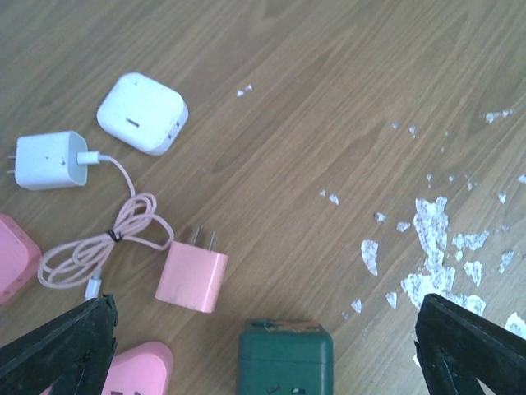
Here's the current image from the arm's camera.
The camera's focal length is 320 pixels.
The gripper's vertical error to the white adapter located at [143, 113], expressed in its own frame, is 0.023 m up.
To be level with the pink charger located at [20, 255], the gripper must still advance 0.130 m.
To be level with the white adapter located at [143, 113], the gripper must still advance 0.200 m.
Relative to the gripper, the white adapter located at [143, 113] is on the left.
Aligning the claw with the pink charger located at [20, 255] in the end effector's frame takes 0.184 m left and 0.070 m down.
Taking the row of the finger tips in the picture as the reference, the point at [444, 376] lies below it.
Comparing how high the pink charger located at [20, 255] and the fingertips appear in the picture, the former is higher.
